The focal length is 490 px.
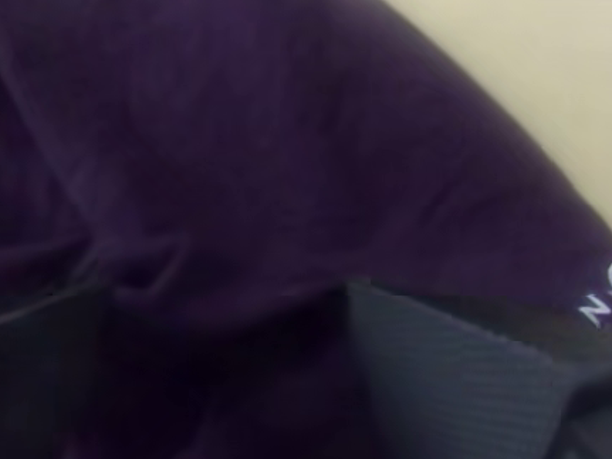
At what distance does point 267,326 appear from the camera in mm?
138

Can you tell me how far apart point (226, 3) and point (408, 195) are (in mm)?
105

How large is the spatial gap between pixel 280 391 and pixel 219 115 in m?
0.097

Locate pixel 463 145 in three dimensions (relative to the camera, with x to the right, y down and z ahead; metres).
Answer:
(0.059, -0.029, 0.173)

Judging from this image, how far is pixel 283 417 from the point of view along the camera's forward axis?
13.3cm

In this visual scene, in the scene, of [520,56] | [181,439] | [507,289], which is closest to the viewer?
[181,439]

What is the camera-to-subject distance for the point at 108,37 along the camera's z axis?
173 millimetres

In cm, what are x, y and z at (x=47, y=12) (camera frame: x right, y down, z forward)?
(-10.9, -9.2, 17.2)

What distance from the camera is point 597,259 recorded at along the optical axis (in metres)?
0.166

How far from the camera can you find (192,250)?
14.2 centimetres

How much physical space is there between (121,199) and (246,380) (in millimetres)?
70

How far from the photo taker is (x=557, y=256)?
0.546 ft

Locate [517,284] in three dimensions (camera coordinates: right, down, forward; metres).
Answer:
(0.075, 0.021, 0.160)

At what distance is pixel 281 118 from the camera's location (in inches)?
6.71

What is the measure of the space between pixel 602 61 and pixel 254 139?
0.578 ft

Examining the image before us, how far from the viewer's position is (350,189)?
168 mm

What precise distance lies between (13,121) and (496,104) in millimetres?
196

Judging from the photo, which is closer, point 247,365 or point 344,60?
point 247,365

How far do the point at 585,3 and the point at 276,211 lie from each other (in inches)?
7.84

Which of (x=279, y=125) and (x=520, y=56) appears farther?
(x=520, y=56)

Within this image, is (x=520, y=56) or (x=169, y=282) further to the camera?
(x=520, y=56)

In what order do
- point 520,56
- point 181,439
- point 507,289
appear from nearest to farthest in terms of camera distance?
point 181,439 < point 507,289 < point 520,56

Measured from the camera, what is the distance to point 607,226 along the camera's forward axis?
0.572 feet
